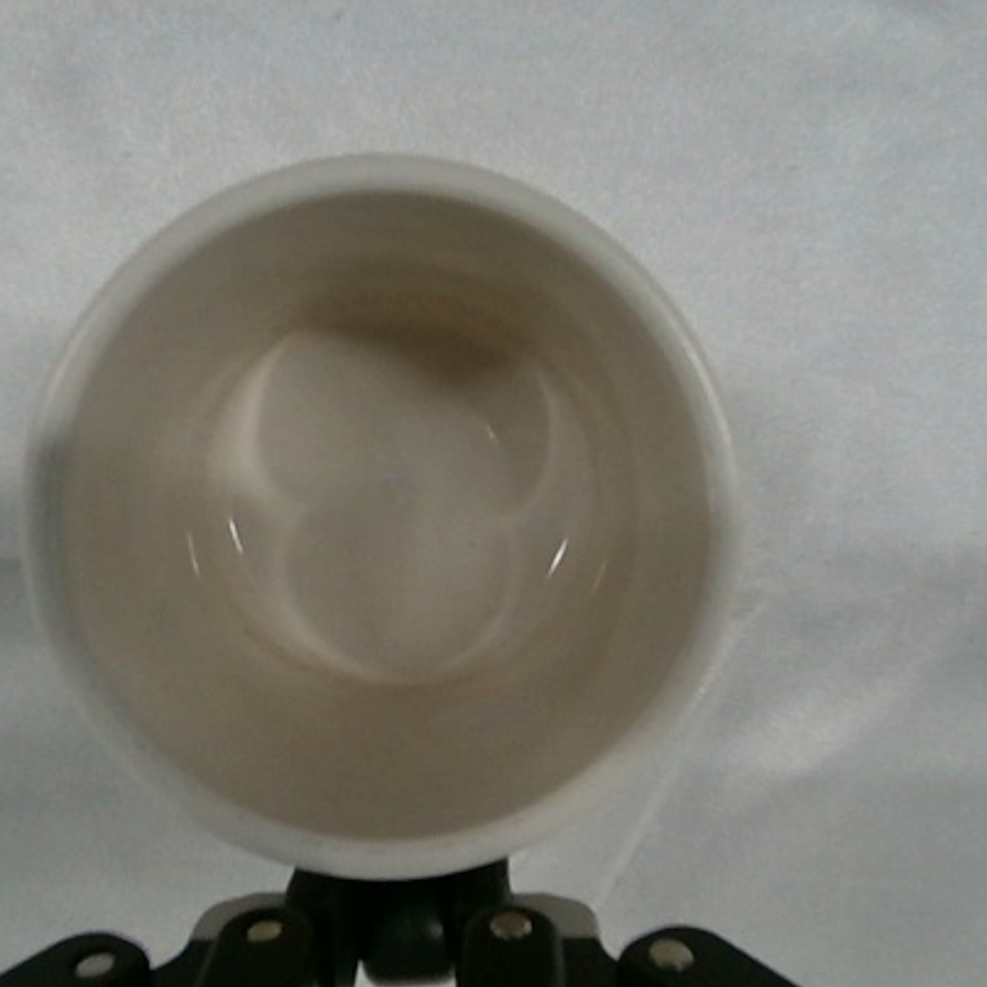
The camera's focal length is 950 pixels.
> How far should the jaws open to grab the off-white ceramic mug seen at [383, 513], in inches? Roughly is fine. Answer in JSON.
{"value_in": 4}
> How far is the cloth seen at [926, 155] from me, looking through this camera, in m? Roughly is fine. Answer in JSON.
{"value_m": 0.23}
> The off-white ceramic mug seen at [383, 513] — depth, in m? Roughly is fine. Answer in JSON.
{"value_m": 0.20}
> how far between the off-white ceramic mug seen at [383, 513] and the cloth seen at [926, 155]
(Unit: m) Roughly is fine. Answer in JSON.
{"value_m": 0.16}
